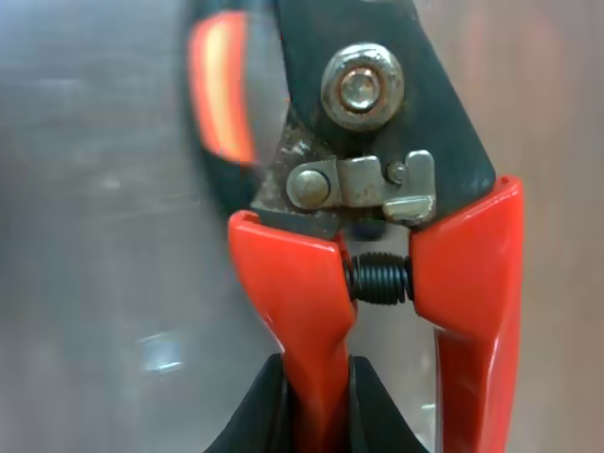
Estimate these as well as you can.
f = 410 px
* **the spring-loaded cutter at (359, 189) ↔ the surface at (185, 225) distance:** 6 cm
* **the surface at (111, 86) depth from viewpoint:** 11 cm
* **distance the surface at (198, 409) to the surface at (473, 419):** 8 cm
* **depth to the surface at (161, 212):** 11 cm
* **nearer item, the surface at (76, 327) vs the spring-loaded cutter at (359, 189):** the spring-loaded cutter at (359, 189)
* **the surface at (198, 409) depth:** 12 cm
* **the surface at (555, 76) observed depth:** 14 cm
